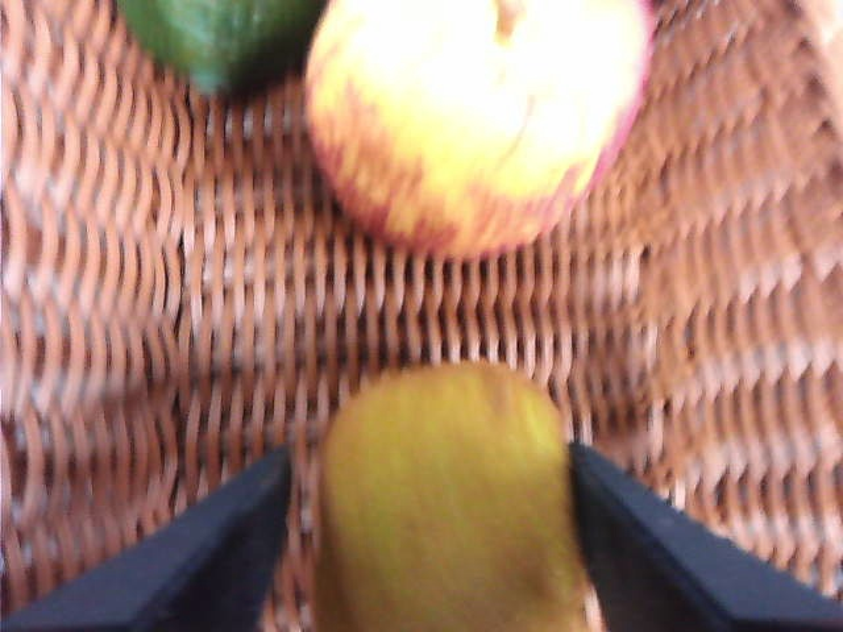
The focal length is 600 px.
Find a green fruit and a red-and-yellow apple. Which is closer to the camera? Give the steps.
Green fruit: pixel (216, 40), depth ≈ 13.5 cm
Red-and-yellow apple: pixel (476, 119), depth ≈ 10.5 cm
Depths: 10.5 < 13.5
Closer: red-and-yellow apple
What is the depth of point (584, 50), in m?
0.109
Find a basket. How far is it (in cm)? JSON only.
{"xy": [160, 341], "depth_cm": 14.5}
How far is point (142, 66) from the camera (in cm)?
15.1
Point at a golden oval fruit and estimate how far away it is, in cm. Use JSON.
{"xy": [448, 507], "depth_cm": 10.5}
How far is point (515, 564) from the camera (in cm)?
10.4
